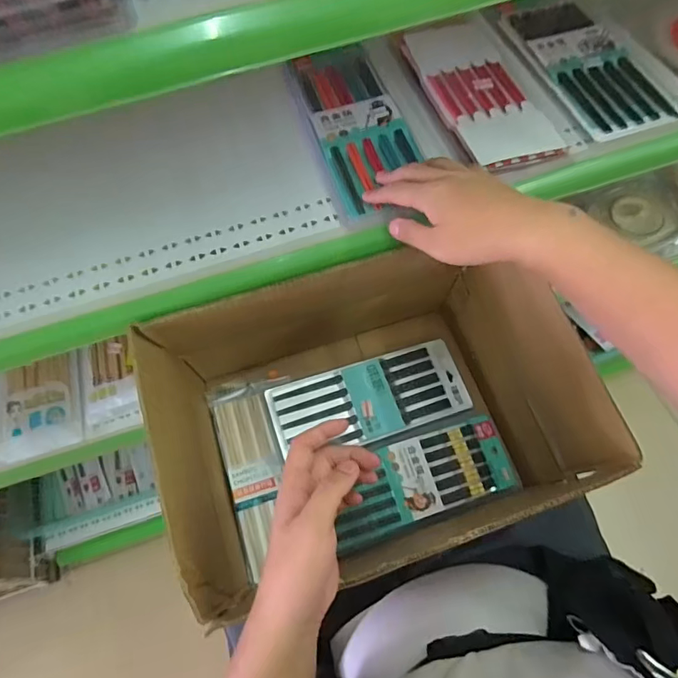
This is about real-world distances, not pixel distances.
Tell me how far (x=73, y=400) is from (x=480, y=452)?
65.7 cm

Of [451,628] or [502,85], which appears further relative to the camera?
[502,85]

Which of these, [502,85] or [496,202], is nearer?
[496,202]

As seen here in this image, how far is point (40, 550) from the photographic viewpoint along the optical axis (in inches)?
44.31

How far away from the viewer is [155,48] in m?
0.71

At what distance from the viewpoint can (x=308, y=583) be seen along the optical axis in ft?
1.10

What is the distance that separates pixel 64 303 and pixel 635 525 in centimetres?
76.6

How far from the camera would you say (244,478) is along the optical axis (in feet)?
2.14

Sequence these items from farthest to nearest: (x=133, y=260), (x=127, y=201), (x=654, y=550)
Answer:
(x=654, y=550) → (x=127, y=201) → (x=133, y=260)

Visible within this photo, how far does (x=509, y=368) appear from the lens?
2.084ft

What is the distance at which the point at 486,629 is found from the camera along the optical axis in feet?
1.45

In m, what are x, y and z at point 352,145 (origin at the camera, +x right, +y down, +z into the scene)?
(0.015, -0.222, 0.535)

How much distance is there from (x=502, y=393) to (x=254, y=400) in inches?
14.31

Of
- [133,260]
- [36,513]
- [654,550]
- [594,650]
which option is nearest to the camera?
[594,650]

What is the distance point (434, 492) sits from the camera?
63.6cm

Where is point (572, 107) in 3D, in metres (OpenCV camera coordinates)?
(0.278, -0.277, 0.561)

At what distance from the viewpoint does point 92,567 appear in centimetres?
130.2

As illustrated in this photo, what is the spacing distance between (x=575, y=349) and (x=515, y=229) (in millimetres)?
169

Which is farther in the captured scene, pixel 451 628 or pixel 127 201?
pixel 127 201

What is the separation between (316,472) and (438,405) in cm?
33.5

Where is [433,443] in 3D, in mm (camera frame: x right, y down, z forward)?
(133, 149, 670)

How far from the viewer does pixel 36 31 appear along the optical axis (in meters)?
0.26

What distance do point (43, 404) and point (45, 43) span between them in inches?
25.64
